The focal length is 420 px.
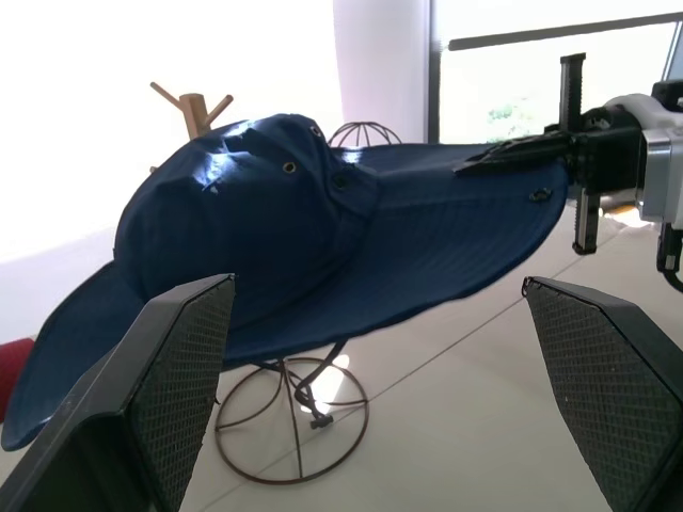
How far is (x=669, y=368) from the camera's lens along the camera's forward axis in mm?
63

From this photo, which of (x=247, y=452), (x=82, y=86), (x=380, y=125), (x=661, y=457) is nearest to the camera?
(x=661, y=457)

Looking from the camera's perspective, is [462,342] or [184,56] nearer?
[462,342]

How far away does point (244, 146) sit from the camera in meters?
0.248

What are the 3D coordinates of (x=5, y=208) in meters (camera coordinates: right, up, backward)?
(-0.547, 0.083, -0.676)

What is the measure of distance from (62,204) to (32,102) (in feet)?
0.546

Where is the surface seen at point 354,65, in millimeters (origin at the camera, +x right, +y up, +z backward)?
(34, 452, -974)

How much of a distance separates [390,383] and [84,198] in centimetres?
63.1

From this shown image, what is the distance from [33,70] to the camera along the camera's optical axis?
64.2 centimetres

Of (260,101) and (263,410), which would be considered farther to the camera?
(260,101)

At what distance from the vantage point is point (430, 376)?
45.6 cm

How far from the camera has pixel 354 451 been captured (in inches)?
15.23

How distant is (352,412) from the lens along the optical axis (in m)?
0.424

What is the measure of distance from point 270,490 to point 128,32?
2.424ft

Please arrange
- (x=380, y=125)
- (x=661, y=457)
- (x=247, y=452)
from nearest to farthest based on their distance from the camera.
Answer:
(x=661, y=457) → (x=247, y=452) → (x=380, y=125)

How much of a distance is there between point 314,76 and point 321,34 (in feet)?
0.286

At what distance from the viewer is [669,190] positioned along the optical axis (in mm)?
231

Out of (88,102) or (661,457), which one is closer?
(661,457)

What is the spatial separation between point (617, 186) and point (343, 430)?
1.019 feet

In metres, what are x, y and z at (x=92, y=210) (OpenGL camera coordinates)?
(-0.448, 0.087, -0.750)

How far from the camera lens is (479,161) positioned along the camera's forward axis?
274 millimetres

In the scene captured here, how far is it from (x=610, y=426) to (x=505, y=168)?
0.224 metres

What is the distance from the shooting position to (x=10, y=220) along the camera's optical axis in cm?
68.4
